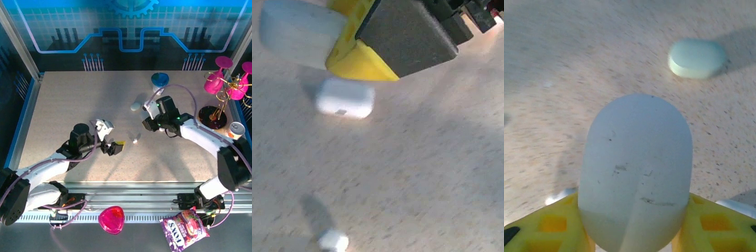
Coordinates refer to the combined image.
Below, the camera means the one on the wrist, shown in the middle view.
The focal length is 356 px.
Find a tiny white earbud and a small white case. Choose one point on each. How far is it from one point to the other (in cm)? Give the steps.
Tiny white earbud: pixel (334, 247), depth ≈ 24.6 cm
Small white case: pixel (345, 97), depth ≈ 34.9 cm
Difference across the image ≈ 11.4 cm
Depth difference = 34.9 − 24.6 = 10.3 cm
Distance = √(difference across the image² + depth difference²) = √(11.4² + 10.3²) = 15.4 cm
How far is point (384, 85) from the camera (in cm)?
40.5
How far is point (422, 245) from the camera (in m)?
0.267
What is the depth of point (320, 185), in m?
0.295
